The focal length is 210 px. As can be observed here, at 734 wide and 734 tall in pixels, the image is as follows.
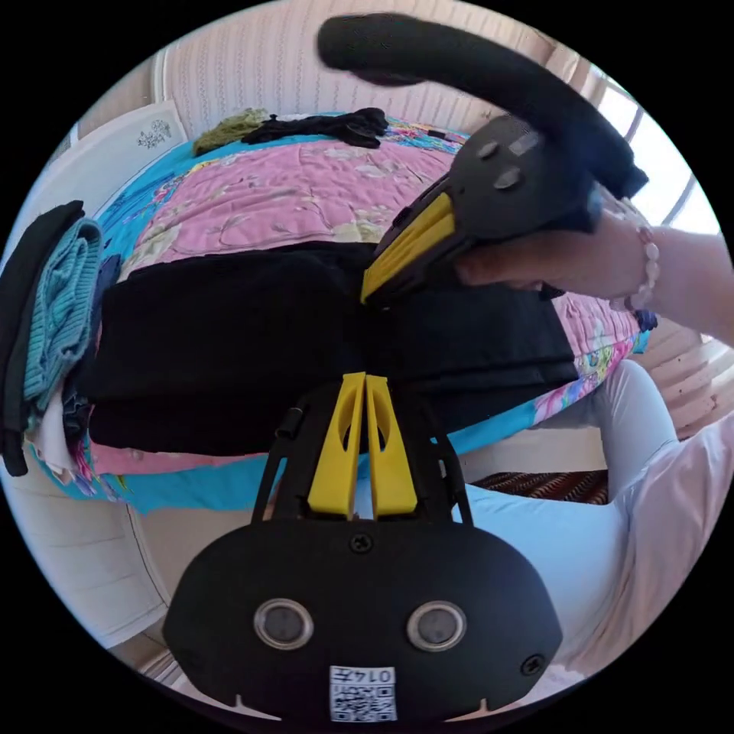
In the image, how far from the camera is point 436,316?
0.744 feet

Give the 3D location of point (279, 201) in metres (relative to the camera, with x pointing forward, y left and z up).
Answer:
(0.283, 0.160, 0.302)

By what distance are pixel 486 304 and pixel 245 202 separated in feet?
1.471

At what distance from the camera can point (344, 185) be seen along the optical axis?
332 millimetres

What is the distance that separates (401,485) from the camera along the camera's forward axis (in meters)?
0.066

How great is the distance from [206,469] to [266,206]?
1.338 ft

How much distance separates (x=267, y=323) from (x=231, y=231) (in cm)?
23.0

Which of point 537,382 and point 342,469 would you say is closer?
point 342,469

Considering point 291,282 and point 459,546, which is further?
point 291,282

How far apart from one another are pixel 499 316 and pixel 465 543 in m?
0.272

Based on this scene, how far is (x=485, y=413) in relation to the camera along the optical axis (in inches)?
8.94

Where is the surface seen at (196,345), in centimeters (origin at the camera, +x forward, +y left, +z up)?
(15.2, 15.4, 2.6)

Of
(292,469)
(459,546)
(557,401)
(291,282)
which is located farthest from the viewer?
(557,401)

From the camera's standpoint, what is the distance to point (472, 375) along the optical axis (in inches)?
8.70

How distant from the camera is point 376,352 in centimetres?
20.2

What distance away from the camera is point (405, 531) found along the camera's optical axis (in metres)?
0.048

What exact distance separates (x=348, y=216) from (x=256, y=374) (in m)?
0.283

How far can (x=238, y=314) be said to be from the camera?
169 mm

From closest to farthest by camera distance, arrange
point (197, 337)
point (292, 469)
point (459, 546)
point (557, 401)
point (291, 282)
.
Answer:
point (459, 546) → point (292, 469) → point (197, 337) → point (291, 282) → point (557, 401)

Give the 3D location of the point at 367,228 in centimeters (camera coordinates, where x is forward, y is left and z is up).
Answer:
(28.0, 0.5, 21.7)

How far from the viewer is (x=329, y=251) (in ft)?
0.728

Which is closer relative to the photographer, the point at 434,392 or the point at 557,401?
the point at 434,392

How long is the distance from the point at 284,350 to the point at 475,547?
180 millimetres
